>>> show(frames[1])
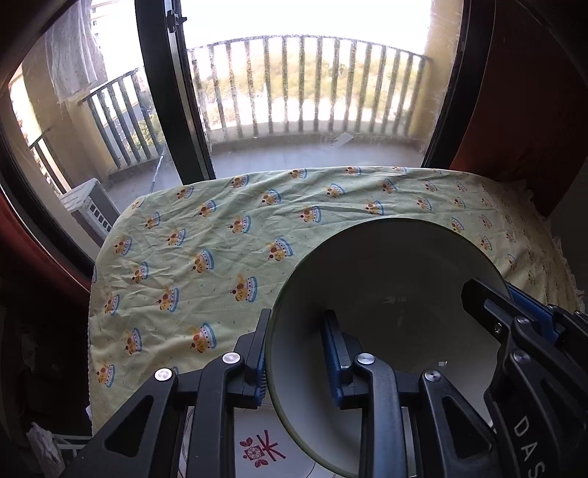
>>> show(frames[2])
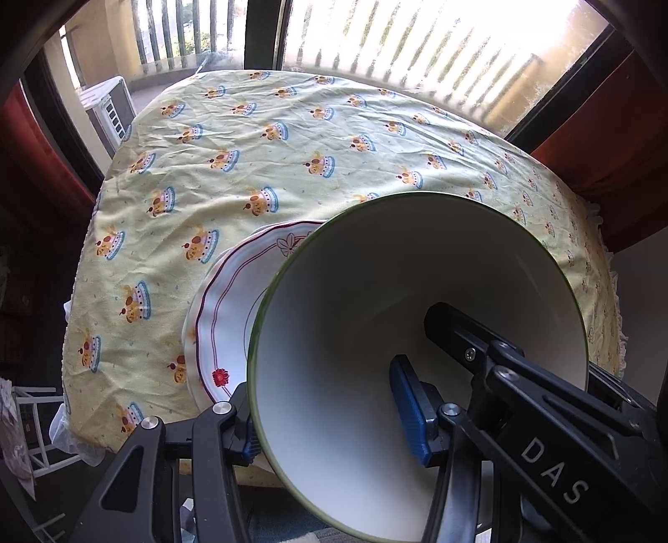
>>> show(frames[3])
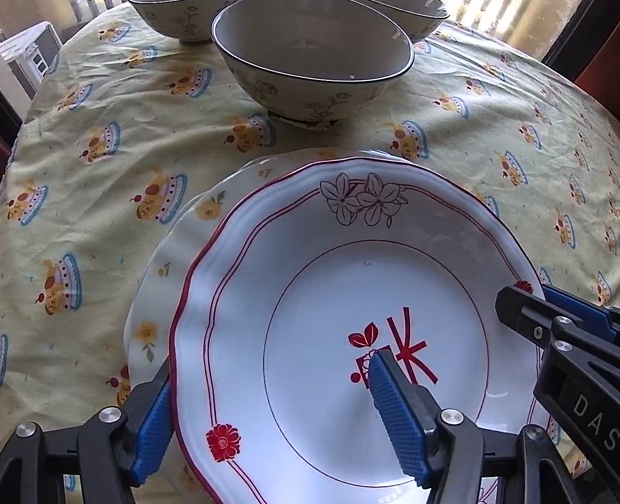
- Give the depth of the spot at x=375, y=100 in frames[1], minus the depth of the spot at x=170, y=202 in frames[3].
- 30.5 centimetres.
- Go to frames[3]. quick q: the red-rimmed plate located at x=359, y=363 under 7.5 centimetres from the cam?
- No.
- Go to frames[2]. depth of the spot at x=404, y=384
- 9.5 centimetres.
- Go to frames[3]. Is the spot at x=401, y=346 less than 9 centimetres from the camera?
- No.
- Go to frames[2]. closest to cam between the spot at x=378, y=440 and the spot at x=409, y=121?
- The spot at x=378, y=440.
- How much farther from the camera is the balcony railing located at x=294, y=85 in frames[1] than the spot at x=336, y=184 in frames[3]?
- 30.7 centimetres.
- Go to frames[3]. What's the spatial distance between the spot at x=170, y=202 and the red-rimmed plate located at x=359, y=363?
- 14.3 centimetres.
